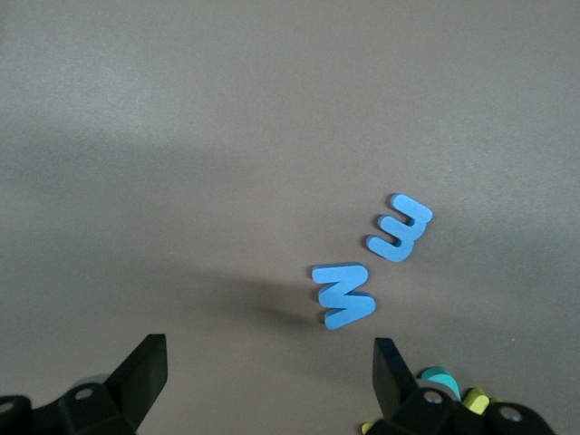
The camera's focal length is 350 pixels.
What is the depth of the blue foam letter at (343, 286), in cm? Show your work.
Physical size: about 3.5 cm
Endpoints: (337, 265), (353, 320)
Apparent size = sqrt((353 - 337)^2 + (320 - 265)^2) = 57 px
Distance = focal length * physical size / apparent size = 350 * 3.5 / 57 = 21.5 cm
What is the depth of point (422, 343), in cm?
21.5
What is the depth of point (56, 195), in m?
0.208
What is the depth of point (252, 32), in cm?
19.1
